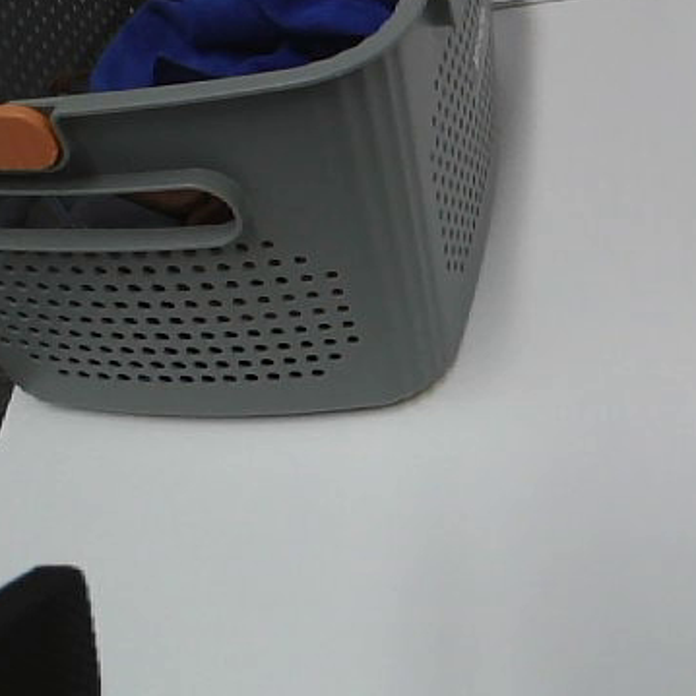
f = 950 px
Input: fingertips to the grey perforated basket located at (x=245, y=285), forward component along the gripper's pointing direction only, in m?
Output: 0.275 m
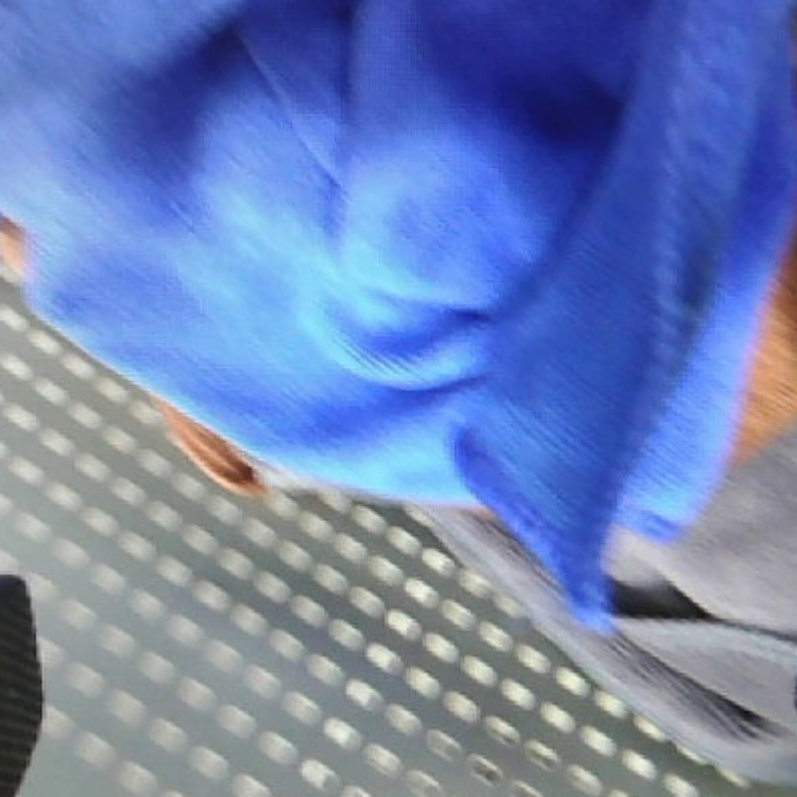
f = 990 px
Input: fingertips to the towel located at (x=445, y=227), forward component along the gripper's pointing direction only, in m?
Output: 0.068 m
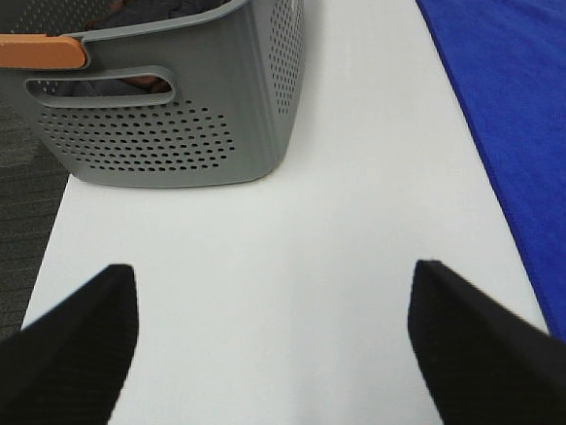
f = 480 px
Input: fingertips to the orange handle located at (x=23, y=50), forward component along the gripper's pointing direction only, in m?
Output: 0.239 m
